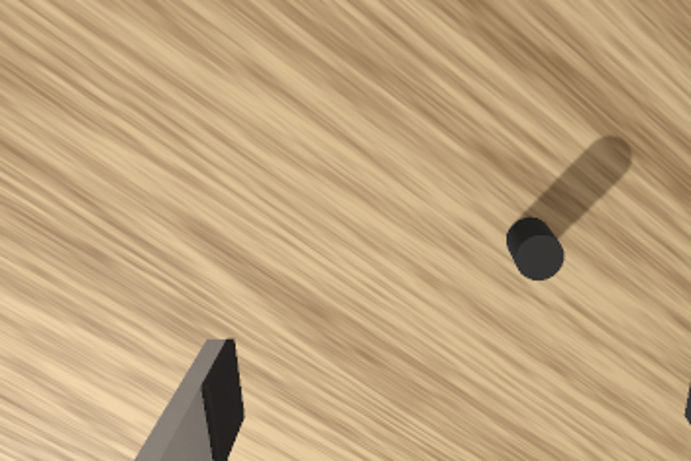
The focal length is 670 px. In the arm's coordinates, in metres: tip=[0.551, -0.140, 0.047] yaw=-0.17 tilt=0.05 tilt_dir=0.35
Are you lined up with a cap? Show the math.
Cap: at (534, 250)
Going straight down, the gripper lands at: (437, 239)
Gap right in the picture ≈ 0.031 m
Gap up in the picture ≈ 0.003 m
Picture right, in the arm's axes = (cos(yaw), sin(yaw)) = (cos(-0.17), sin(-0.17)) = (0.986, -0.169)
Picture up, in the arm's axes = (-sin(yaw), cos(yaw)) = (0.169, 0.986)
Move = gap right × picture right + gap up × picture up = 0.031 × (0.986, -0.169) + 0.003 × (0.169, 0.986) = (0.031, -0.002) m
Goal = tip + move = (0.551, -0.140) + (0.031, -0.002) = (0.582, -0.142) m
Length of the move = √(0.031² + (-0.002)²) = 0.031 m
Lined up (within 0.02 m)? 0.031 ≥ 0.02, so no
